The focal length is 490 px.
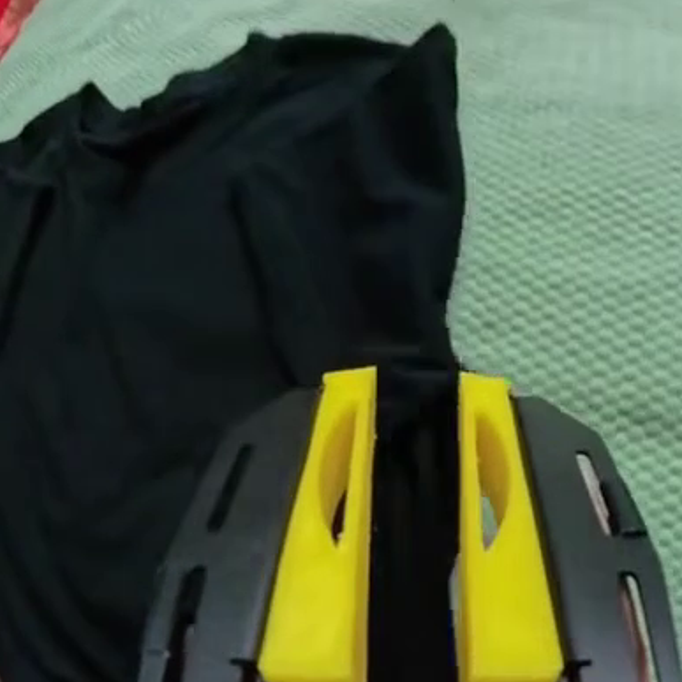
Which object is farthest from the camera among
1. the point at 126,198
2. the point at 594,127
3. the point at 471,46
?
the point at 126,198

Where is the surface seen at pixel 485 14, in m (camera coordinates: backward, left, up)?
(-0.258, -0.080, 0.203)

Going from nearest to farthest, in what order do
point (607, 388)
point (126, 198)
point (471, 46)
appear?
point (607, 388) < point (471, 46) < point (126, 198)

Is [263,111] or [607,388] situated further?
[263,111]

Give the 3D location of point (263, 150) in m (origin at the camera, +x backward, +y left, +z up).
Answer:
(-0.272, 0.046, 0.108)

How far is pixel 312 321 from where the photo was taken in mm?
226

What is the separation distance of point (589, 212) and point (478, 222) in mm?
51

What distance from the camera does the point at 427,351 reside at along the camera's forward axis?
19.9 cm

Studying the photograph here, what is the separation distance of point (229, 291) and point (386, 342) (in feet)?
0.291

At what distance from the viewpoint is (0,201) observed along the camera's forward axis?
354 mm

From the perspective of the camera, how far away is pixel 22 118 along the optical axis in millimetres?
420

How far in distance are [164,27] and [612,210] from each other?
390mm

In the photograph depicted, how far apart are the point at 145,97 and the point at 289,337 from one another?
0.249 metres

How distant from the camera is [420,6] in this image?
0.911 ft

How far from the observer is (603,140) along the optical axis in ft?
0.675

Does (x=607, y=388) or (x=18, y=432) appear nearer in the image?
(x=607, y=388)

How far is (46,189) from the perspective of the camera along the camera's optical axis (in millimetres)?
330

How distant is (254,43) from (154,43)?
137 mm

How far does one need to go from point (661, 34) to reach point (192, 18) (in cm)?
34.8

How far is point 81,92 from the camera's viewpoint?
1.144 ft

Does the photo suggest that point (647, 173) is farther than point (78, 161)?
No

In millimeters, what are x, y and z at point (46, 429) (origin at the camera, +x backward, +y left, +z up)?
(-269, 180, -48)

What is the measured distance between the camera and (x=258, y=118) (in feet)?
0.933
